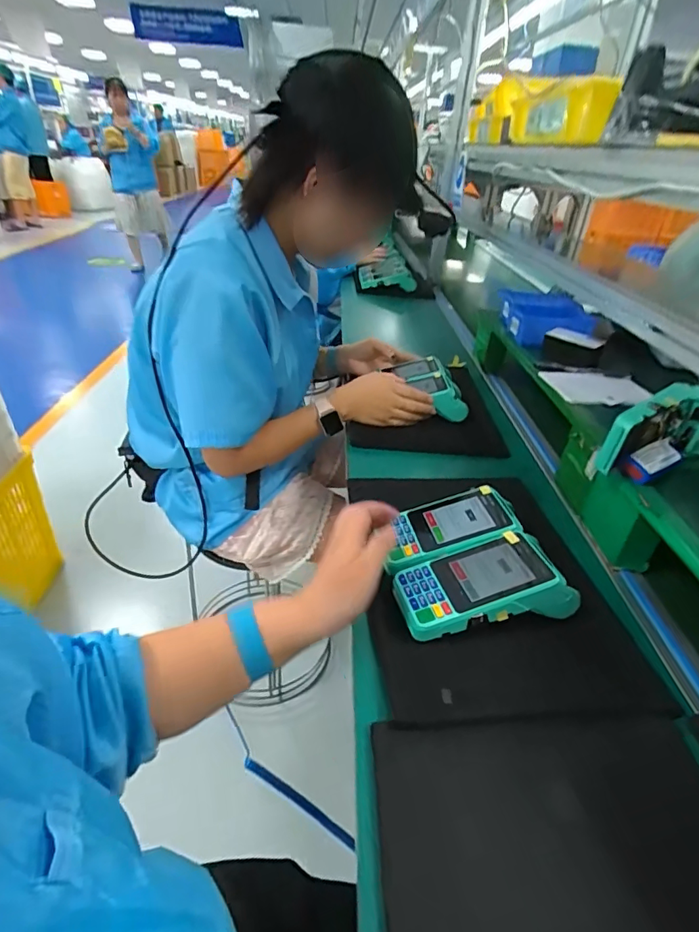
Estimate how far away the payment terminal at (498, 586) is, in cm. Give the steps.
Endpoints: (395, 600), (561, 573)
Actual size ≈ 16.3 cm
Size in pixels = √((561 − 395)² + (600 − 573)²) = 168 px
Focal length ≈ 490 px
Distance = focal length × actual size ÷ size in pixels = 490 × 16.3 ÷ 168 = 47.5 cm
